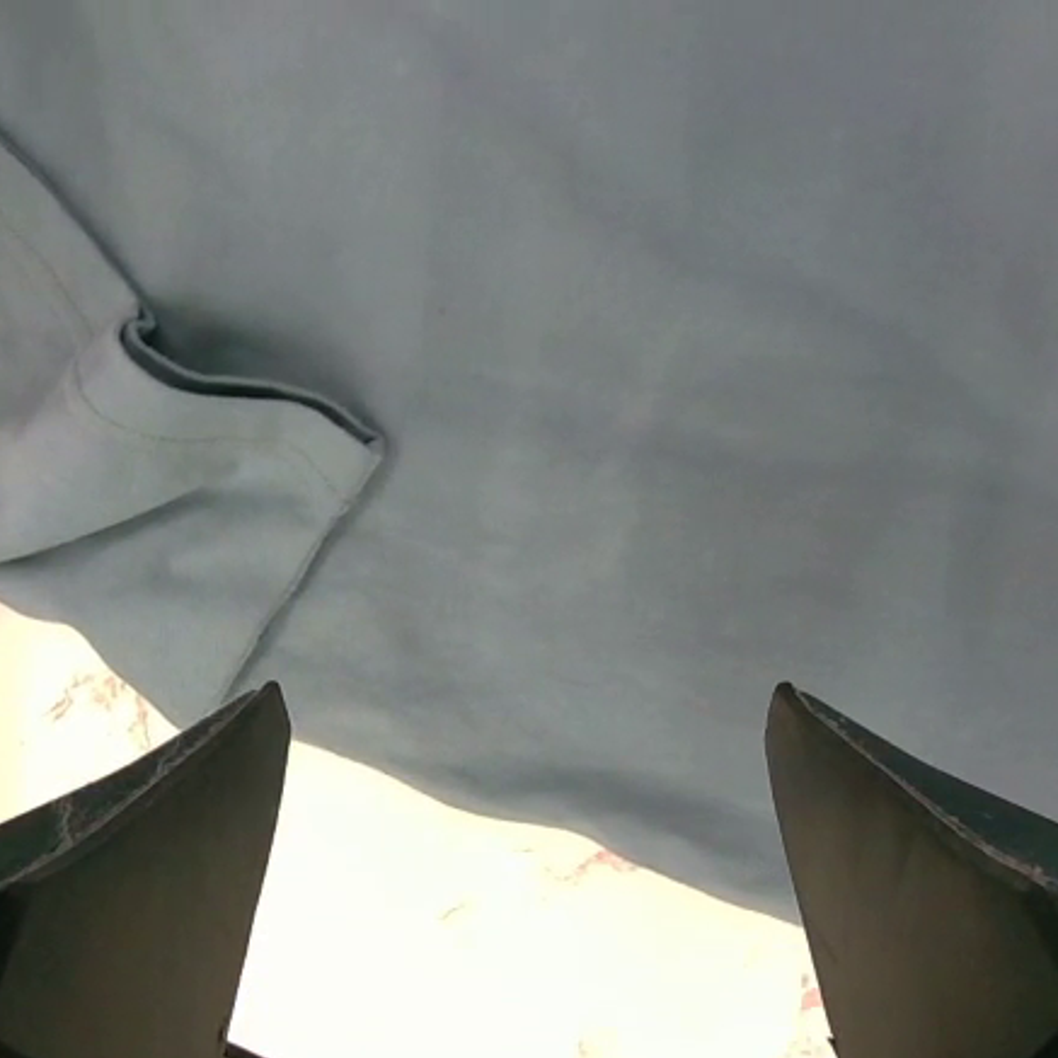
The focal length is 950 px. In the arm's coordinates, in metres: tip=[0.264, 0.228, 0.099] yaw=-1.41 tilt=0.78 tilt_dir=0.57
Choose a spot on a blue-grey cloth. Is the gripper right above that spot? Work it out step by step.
Blue-grey cloth: pixel (848, 349)
Going straight down, the gripper lands at: (656, 613)
Offset right in the picture ≈ 0.041 m
Offset up in the picture ≈ 0.060 m
Picture right, in the arm's axes = (cos(yaw), sin(yaw)) = (cos(-1.41), sin(-1.41)) = (0.160, -0.987)
Picture up, in the arm's axes = (-sin(yaw), cos(yaw)) = (0.987, 0.160)
Move = offset right * picture right + offset up * picture up = 0.041 * (0.160, -0.987) + 0.060 * (0.987, 0.160) = (0.066, -0.031) m
New position = tip + move = (0.264, 0.228) + (0.066, -0.031) = (0.330, 0.197) m
Length of the move = sqrt(0.066^2 + (-0.031)^2) = 0.073 m
Lined up (within 0.02 m)? 0.073 >= 0.02, so no
